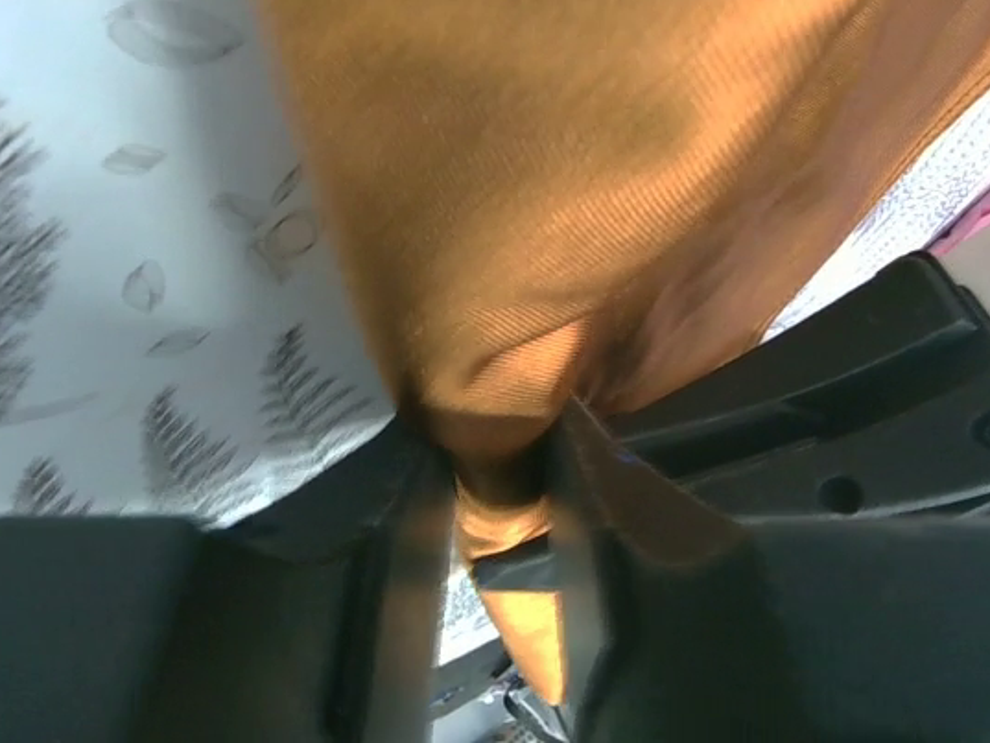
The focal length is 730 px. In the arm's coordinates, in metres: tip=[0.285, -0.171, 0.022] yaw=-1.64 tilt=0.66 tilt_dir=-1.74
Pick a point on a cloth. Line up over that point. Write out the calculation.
Cloth: at (605, 96)
Spot straight below the gripper: (472, 366)
Error right in the image ≈ 0.017 m
Error up in the image ≈ 0.068 m
Image right, in the arm's axes = (cos(yaw), sin(yaw)) = (cos(-1.64), sin(-1.64)) = (-0.069, -0.998)
Image up, in the arm's axes = (-sin(yaw), cos(yaw)) = (0.998, -0.069)
Move = error right × image right + error up × image up = 0.017 × (-0.069, -0.998) + 0.068 × (0.998, -0.069) = (0.067, -0.022) m
Goal = tip + move = (0.285, -0.171) + (0.067, -0.022) = (0.352, -0.193) m
Distance to move = √(0.067² + (-0.022)²) = 0.071 m
Lined up before the move (within 0.02 m)? 0.071 ≥ 0.02, so no
